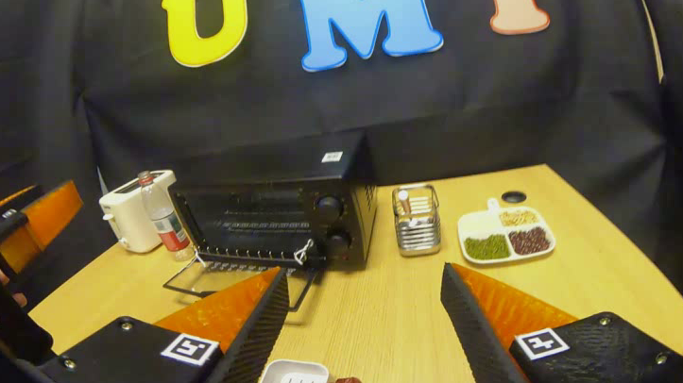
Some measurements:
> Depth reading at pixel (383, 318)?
Approximately 14.7 inches.
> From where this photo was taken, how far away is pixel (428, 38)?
It's roughly 22.4 inches from the lens.
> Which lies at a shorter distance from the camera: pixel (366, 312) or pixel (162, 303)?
Pixel (366, 312) is in front.
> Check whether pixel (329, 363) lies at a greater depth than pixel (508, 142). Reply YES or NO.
NO
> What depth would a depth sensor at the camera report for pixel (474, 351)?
3.6 inches.
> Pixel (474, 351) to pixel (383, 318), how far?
~12.1 inches
